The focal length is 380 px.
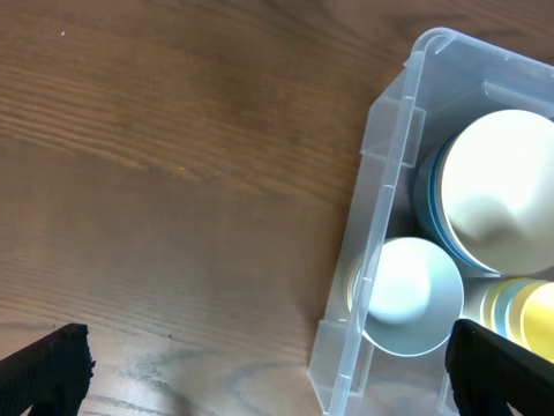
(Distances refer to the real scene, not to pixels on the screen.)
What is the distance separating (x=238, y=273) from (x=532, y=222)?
32.9cm

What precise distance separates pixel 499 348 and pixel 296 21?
0.465 meters

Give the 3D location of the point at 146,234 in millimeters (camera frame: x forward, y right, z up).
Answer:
(409, -146, -29)

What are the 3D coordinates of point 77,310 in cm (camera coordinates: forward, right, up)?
(38.9, -21.3, -10.9)

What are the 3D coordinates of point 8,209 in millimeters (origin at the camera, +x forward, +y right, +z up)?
(380, -284, -2)

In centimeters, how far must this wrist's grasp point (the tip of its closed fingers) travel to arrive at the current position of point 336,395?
24.6

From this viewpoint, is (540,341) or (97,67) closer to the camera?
(540,341)

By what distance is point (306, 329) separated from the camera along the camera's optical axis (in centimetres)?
44.3

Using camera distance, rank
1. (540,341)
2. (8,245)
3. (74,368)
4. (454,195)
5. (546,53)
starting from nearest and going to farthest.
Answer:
(74,368) → (540,341) → (8,245) → (454,195) → (546,53)

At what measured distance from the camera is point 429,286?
43.4 centimetres

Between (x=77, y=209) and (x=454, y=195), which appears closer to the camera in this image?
(x=77, y=209)

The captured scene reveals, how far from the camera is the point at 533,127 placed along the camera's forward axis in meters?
0.399

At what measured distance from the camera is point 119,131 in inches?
16.13

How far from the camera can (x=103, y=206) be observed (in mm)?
401

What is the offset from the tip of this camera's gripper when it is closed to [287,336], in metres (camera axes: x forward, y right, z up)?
(0.342, 0.018, -0.116)

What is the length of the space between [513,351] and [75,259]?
41.2 cm

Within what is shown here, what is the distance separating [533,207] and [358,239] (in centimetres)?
19.8

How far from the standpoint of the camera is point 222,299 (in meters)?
0.423

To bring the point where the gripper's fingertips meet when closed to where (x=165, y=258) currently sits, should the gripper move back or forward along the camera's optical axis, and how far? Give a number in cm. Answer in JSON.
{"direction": "forward", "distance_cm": 31.7}

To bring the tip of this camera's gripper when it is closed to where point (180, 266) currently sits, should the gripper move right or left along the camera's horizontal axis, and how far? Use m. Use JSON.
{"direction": "left", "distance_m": 0.103}

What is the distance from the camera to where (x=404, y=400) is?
460 millimetres

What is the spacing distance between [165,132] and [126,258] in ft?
0.483

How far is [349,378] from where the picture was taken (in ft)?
1.008

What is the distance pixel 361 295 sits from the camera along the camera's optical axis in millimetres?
314

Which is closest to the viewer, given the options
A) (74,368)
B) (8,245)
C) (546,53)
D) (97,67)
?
(74,368)

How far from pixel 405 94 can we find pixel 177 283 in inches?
11.86

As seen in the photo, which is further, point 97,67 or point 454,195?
point 454,195
